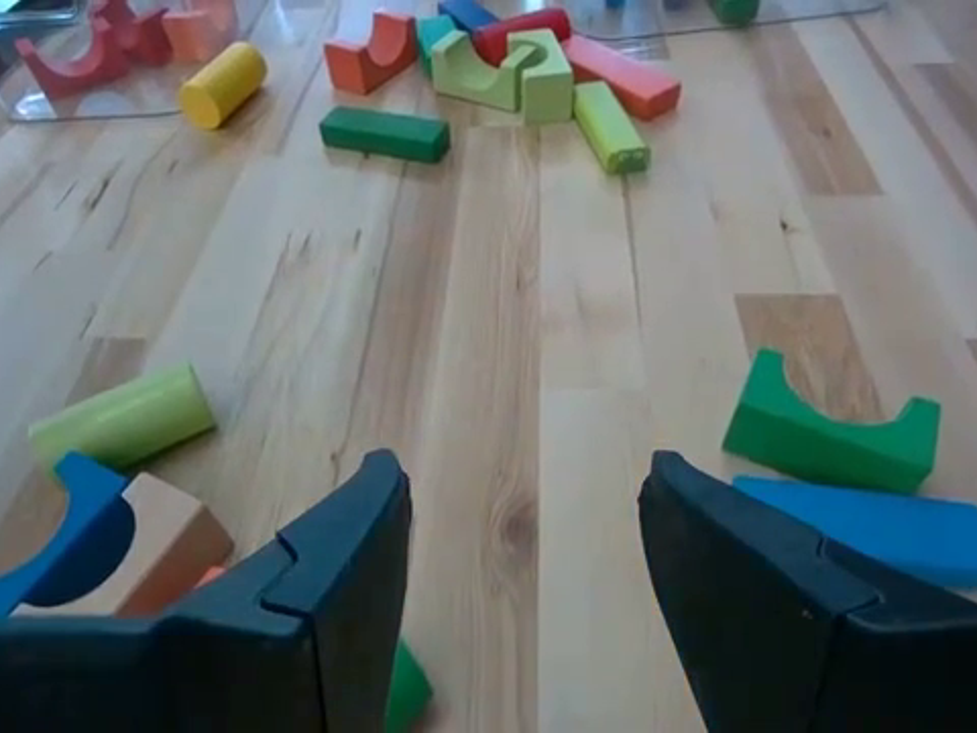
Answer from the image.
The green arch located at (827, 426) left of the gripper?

No

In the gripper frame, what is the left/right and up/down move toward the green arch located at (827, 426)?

Right 11.0 centimeters, down 3.6 centimeters

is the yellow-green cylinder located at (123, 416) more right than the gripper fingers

No

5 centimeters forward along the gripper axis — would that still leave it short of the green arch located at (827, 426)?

Yes

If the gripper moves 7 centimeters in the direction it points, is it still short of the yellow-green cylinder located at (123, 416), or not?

Yes

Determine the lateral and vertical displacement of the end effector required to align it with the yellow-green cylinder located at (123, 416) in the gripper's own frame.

Left 13.7 centimeters, down 4.3 centimeters

